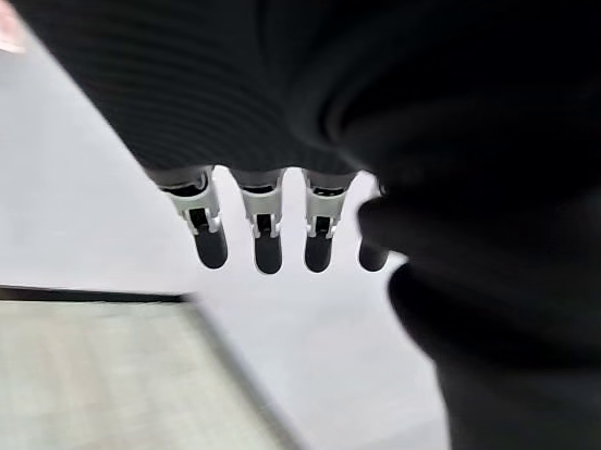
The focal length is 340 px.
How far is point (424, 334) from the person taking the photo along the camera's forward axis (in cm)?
8.0

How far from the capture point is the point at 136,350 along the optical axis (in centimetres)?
84.4

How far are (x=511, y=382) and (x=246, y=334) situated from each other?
1.090m

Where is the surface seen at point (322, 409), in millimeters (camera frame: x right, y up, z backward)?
(67, -547, -1000)

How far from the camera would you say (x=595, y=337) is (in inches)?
2.25

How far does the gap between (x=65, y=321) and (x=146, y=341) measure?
0.591 feet

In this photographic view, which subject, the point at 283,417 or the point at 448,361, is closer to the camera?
the point at 448,361

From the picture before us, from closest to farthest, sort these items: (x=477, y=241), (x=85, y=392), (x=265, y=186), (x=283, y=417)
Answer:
(x=477, y=241) → (x=265, y=186) → (x=85, y=392) → (x=283, y=417)

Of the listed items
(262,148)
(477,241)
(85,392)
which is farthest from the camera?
(85,392)

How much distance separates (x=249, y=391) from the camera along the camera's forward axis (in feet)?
3.039

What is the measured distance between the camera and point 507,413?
73 millimetres

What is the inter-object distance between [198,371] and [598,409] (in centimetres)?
95.3

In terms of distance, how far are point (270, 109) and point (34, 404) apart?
0.830m

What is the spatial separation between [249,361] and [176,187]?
3.225 feet

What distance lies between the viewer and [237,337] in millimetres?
1059

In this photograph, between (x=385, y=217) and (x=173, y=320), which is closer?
(x=385, y=217)

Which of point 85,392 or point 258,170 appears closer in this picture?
point 258,170

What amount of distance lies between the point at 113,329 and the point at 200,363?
0.750 ft

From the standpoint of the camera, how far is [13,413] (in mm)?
618

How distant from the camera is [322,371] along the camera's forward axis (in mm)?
1011

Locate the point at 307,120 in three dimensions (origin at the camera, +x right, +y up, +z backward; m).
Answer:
(0.002, 0.022, -0.072)

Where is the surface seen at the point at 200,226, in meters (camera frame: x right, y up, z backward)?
(-0.044, -0.001, -0.153)

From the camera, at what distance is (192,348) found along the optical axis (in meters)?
0.939
